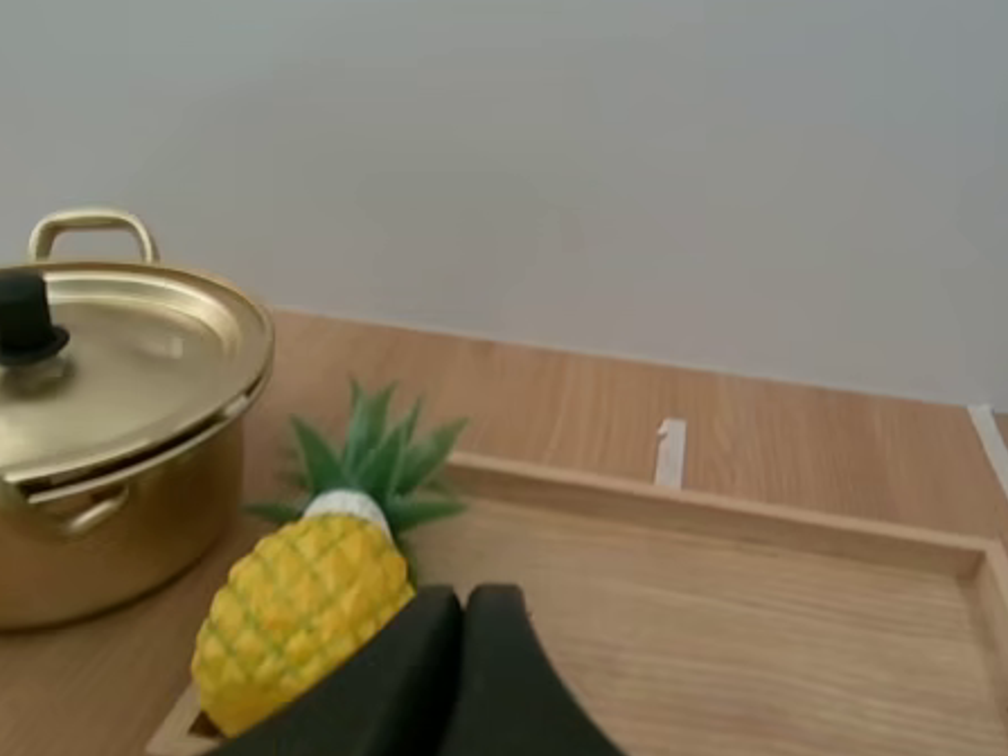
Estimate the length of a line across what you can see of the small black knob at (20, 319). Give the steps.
True size ~ 3.3 cm
Edge pixels: (11, 270), (29, 363)
Apparent size = sqrt((29 - 11)**2 + (363 - 270)**2) = 95 px
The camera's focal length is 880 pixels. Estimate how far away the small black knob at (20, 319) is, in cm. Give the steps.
Depth = focal length * true size / apparent size = 880 * 3.3 / 95 = 30.6 cm
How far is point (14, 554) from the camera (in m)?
0.26
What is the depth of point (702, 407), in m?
0.46
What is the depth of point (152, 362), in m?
0.32
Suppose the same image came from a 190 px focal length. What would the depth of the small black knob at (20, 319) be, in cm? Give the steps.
Depth = focal length * true size / apparent size = 190 * 3.3 / 95 = 6.6 cm
